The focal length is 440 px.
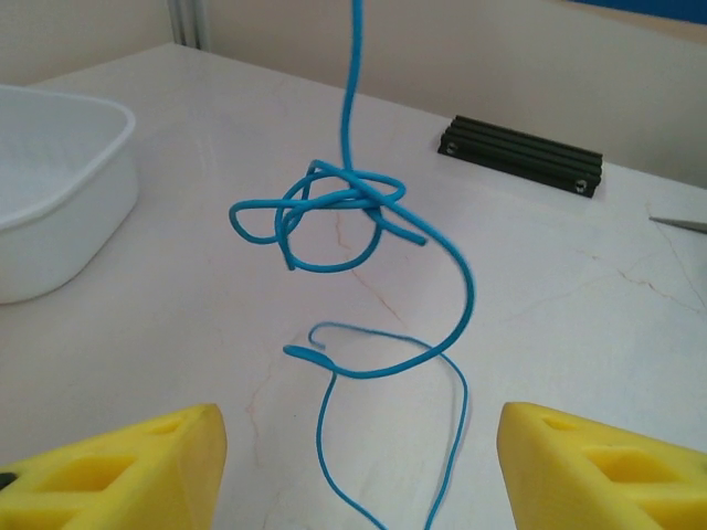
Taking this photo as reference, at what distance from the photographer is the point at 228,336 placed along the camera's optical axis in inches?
9.74

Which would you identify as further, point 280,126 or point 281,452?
point 280,126

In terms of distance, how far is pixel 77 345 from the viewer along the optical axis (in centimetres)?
23.4

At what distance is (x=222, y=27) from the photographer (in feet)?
2.091

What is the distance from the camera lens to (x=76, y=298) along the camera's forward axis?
10.11 inches

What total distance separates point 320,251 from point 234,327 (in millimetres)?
86

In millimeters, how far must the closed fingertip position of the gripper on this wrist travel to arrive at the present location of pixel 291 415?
132

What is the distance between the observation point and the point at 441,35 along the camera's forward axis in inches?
20.50

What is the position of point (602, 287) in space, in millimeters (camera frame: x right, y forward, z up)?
(177, 307, -17)

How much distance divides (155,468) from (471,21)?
56.0 centimetres

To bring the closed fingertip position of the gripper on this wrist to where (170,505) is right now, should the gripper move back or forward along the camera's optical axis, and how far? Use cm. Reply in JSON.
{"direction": "back", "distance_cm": 2.4}

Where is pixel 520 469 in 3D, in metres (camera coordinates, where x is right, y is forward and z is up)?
(0.032, 0.083, -0.039)

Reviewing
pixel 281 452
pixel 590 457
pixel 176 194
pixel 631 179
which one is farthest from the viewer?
pixel 631 179

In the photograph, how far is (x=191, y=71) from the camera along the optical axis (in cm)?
54.3

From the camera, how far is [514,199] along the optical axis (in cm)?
38.5

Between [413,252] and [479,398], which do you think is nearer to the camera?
[479,398]

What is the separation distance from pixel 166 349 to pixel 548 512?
21.4 cm

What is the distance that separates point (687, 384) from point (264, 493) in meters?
0.242

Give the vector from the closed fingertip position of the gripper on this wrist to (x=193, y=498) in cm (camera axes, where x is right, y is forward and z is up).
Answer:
(-3.1, -1.4, -0.8)

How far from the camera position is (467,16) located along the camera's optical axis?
1.631ft

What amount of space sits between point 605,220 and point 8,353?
0.433m

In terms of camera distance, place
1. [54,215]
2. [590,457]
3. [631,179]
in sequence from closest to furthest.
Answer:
[590,457]
[54,215]
[631,179]

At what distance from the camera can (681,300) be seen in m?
0.304

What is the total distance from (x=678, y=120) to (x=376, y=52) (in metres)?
0.360

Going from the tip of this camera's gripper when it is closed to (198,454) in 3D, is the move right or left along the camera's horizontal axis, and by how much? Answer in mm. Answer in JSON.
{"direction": "left", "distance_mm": 31}

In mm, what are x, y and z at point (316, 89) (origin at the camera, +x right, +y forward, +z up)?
(-46, 532, 214)

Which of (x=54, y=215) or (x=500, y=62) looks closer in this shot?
(x=54, y=215)
